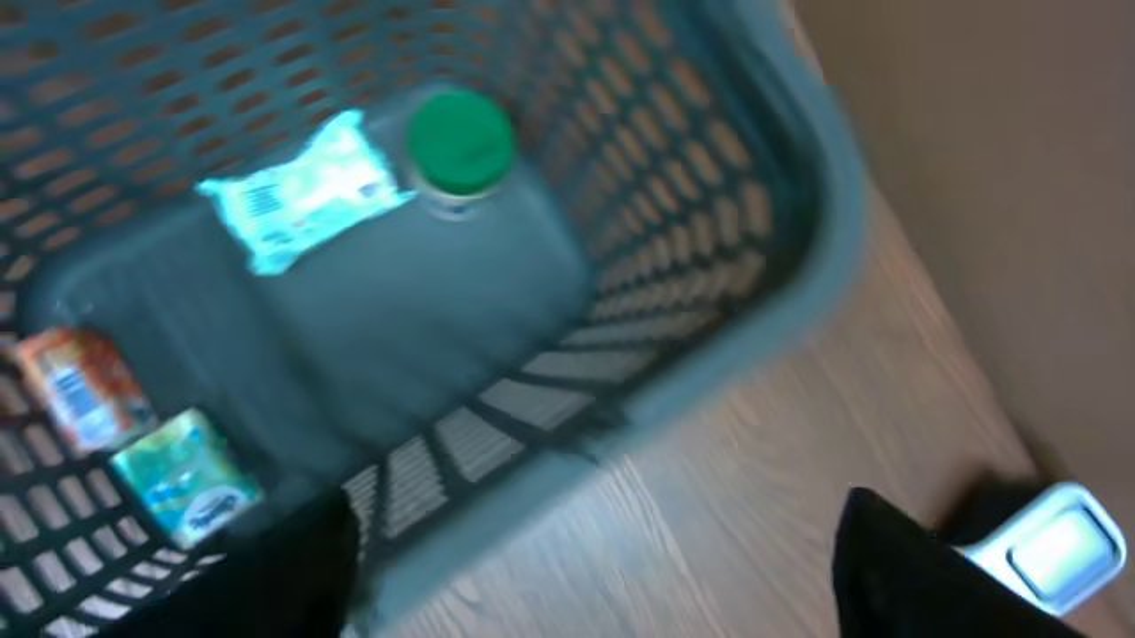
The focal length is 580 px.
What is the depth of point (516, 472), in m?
0.198
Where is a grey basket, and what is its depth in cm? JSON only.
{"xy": [745, 302], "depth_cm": 24.0}
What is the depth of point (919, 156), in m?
0.582
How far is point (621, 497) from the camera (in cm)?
48.5
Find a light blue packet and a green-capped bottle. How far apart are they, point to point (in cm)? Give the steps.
Light blue packet: at (298, 192), depth ≈ 39.4 cm
Green-capped bottle: at (463, 142), depth ≈ 37.4 cm
Offset across the image ≈ 12.1 cm
Depth offset = 39.4 - 37.4 = 2.0 cm
Distance = √(offset across the image² + depth offset²) = √(12.1² + 2.0²) = 12.3 cm
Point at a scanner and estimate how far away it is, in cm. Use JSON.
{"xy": [1064, 548], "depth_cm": 49.9}
